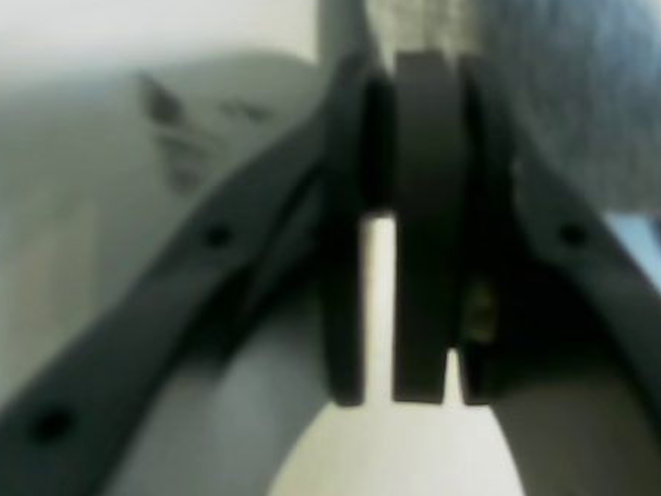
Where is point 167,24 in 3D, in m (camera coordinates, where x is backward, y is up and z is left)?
(-0.104, 0.029, 0.021)

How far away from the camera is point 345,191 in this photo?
0.095 meters

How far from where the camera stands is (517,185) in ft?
0.301

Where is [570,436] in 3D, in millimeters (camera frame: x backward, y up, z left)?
(-83, -19, -24)

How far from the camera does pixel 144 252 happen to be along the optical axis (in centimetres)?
10.3

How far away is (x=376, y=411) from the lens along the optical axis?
122mm

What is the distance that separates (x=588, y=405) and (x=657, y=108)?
93 millimetres

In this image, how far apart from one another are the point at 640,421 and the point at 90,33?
0.247 ft

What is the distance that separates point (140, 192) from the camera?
103 mm

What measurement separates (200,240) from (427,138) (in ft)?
0.096

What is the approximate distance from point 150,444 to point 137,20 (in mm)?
57

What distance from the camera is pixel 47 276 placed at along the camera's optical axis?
9.7 cm

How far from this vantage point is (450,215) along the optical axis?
0.094 m

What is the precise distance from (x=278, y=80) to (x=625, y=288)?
5.7 centimetres

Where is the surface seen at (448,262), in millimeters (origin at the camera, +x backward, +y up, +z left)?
(-95, -2, -14)

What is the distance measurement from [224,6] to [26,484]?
0.068 meters

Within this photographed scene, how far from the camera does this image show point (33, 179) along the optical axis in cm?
9.7

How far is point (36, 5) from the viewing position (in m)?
0.096
